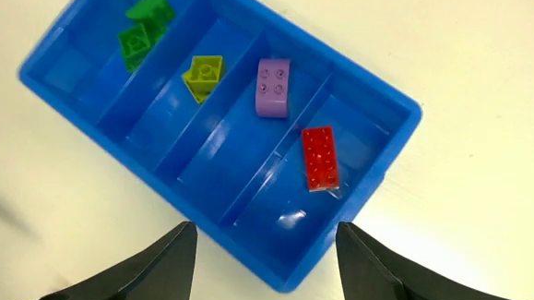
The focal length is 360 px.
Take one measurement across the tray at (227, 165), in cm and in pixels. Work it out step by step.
Actual span ≈ 19.3 cm
Opposite edges: (151, 185), (284, 19)
Span in the image = √((284 - 151)² + (185 - 19)²) = 213 px
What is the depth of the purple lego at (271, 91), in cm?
36.6
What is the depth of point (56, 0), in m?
0.464
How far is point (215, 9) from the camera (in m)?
0.405
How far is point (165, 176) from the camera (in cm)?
37.2
